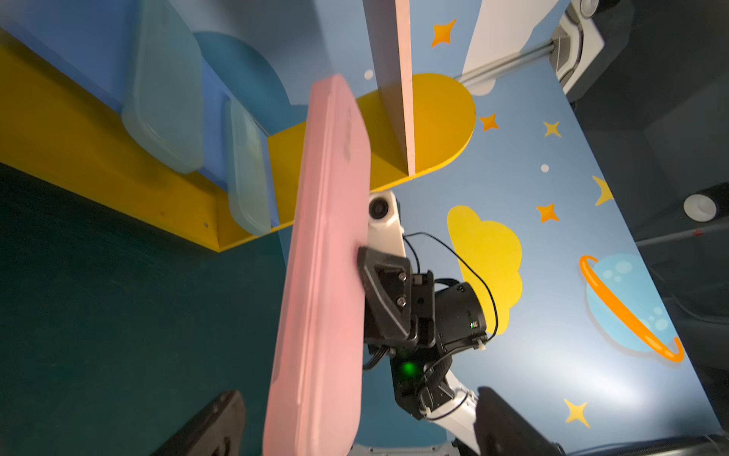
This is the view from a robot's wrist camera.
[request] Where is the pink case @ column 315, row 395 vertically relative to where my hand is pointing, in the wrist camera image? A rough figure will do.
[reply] 16 mm down
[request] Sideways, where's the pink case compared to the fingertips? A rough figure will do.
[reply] 19 mm left
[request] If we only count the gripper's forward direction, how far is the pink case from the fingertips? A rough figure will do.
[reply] 10 mm
